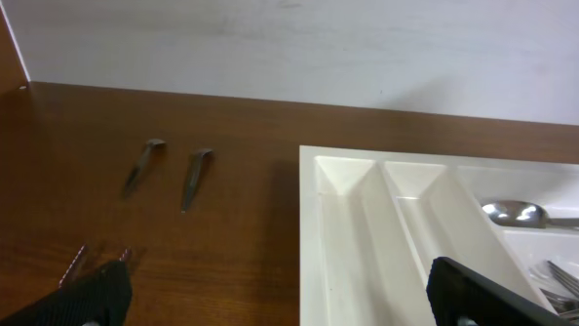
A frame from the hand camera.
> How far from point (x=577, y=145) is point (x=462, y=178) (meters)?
0.353 m
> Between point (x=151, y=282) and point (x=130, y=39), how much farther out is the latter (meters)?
0.309 m
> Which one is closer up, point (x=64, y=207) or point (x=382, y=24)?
point (x=64, y=207)
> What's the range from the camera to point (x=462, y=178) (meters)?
0.347 m
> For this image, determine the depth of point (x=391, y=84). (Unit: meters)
0.594 m
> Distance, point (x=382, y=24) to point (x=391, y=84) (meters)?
0.107 m
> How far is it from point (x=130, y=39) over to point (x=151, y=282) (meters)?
0.486 m
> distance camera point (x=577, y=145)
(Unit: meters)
0.537 m
